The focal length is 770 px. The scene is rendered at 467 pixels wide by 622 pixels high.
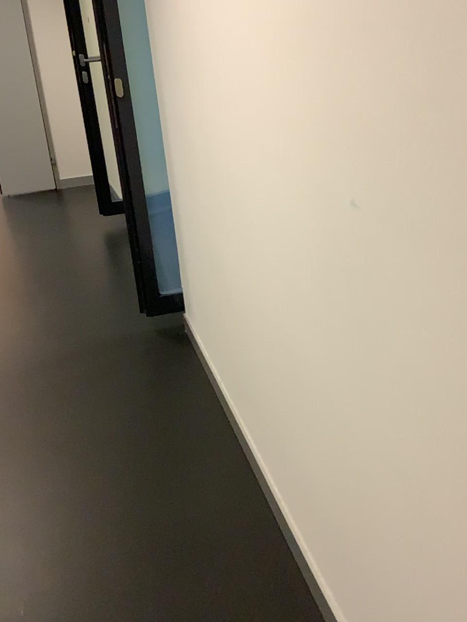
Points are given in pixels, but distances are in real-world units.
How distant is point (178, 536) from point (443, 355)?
134 cm

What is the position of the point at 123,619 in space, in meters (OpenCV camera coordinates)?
(-0.26, 0.74, 1.89)

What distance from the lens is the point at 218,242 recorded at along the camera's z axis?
2.35 meters

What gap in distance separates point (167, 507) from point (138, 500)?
0.33ft

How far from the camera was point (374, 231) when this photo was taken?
1177 mm

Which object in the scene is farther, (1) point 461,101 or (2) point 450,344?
(2) point 450,344

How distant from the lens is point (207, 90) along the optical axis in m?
2.15

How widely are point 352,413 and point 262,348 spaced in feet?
2.05

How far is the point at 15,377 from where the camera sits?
3176 mm

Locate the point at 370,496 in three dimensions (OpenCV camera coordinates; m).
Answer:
(0.25, 0.34, 1.42)

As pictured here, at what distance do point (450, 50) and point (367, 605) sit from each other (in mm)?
1104

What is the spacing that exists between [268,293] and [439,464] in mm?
850

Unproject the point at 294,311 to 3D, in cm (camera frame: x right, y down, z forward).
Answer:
(13, 0, 169)

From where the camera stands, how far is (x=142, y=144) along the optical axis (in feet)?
10.4

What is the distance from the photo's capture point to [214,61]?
2.00 meters

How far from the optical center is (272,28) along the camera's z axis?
1.47 m

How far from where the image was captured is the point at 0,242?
5044 millimetres

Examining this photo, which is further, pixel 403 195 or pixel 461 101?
pixel 403 195

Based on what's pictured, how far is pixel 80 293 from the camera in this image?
4.00 metres

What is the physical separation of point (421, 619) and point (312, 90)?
911 mm
